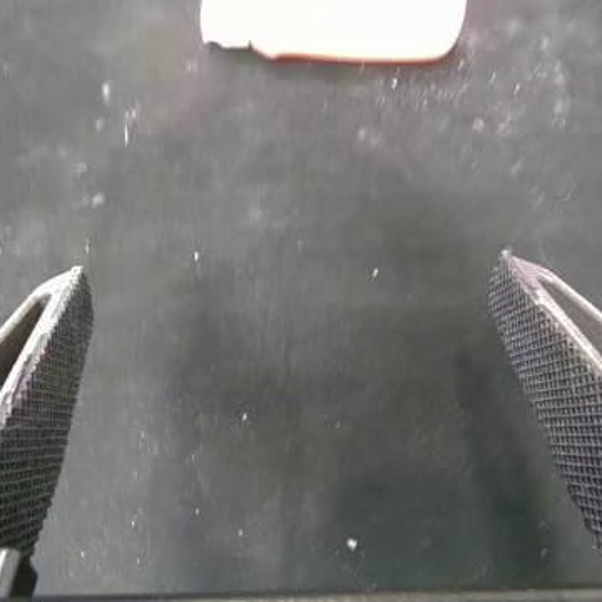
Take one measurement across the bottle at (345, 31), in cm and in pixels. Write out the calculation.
Actual span: about 11.7 cm
Opposite edges: (201, 31), (459, 31)
Apparent span = 459 - 201 = 258 px
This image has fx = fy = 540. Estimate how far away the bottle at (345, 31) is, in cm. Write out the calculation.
Depth = focal length * actual span / apparent span = 540 * 11.7 / 258 = 24.5 cm
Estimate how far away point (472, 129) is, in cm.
24.0
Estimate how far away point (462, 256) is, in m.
0.218
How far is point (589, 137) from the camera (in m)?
0.238
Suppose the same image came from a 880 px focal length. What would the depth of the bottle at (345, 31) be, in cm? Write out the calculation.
Depth = focal length * actual span / apparent span = 880 * 11.7 / 258 = 39.9 cm
